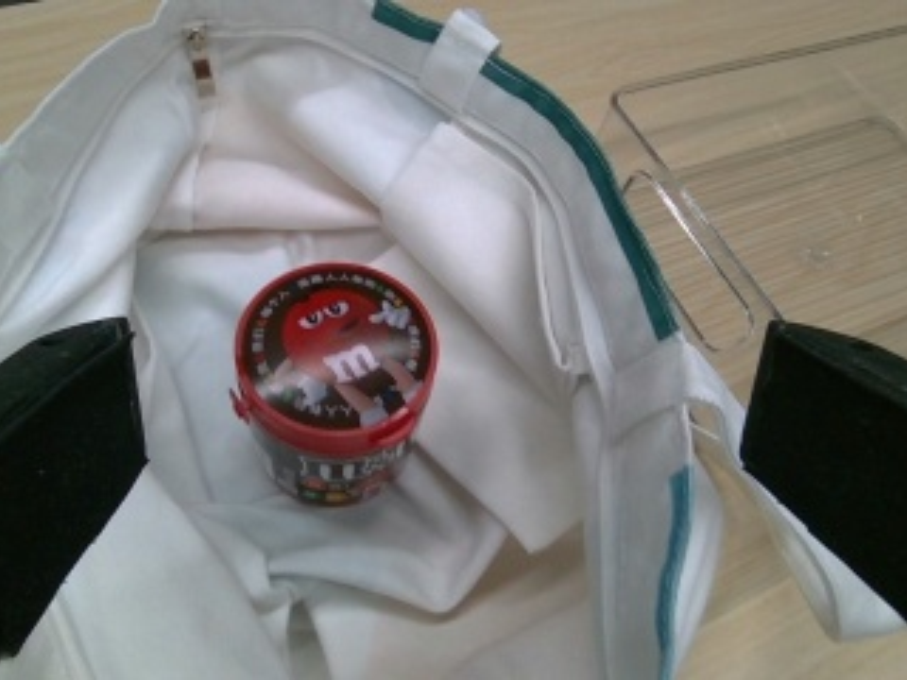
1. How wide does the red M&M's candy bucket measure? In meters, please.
about 0.059 m
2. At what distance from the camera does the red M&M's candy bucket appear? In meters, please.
about 0.189 m
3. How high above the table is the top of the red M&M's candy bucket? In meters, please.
about 0.087 m
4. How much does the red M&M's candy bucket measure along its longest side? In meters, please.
about 0.086 m
